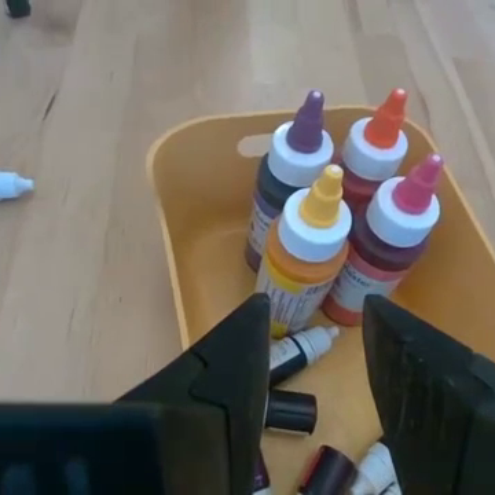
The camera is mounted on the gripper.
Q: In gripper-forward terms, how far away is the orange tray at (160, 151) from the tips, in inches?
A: 4.2 inches
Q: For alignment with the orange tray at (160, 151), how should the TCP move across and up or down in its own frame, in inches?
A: Left by 2.5 inches, then up by 1.0 inches
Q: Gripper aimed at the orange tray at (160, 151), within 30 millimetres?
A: Nope
